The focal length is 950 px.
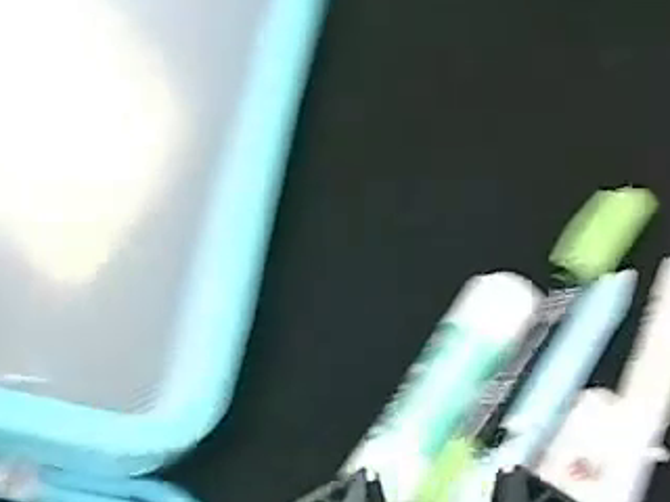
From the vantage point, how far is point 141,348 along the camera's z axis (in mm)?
287

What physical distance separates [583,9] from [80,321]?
0.209 meters

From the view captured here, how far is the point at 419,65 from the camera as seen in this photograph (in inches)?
13.19

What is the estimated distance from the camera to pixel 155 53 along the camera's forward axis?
1.058 feet

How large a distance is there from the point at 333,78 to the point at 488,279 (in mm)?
87

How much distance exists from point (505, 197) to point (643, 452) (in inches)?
3.82

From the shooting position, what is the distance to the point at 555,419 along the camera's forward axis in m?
0.293

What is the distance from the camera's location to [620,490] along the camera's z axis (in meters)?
0.288

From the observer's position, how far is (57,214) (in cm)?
29.9

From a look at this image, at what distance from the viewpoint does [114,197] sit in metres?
0.303

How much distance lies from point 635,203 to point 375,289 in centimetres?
9.8

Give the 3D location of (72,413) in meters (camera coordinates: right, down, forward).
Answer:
(-0.070, 0.044, 0.262)

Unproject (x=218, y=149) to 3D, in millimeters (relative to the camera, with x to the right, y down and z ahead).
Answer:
(-36, -32, 313)

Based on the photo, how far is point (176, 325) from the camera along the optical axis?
0.290m

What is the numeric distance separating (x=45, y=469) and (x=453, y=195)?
15.1 centimetres

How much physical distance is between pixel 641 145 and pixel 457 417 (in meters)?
0.125

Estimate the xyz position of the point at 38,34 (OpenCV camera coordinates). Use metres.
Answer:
(-0.091, -0.067, 0.320)

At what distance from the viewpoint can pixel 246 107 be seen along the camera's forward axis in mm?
307
